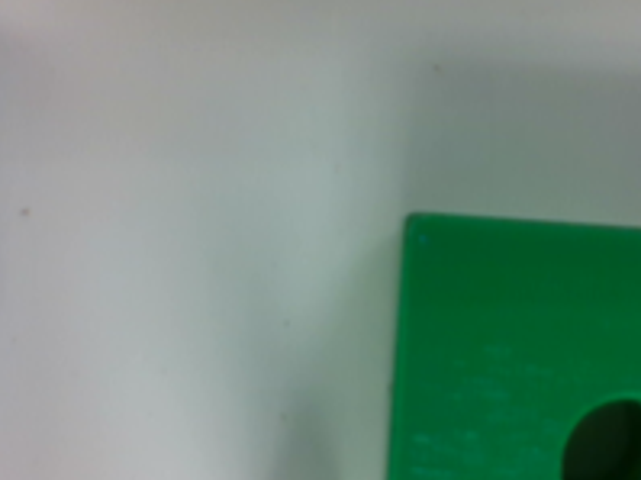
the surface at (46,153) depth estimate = 149mm.
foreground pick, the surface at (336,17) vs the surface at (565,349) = The surface at (565,349).
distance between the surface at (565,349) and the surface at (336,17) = 61mm.
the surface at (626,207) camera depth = 144mm.
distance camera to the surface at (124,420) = 148mm.
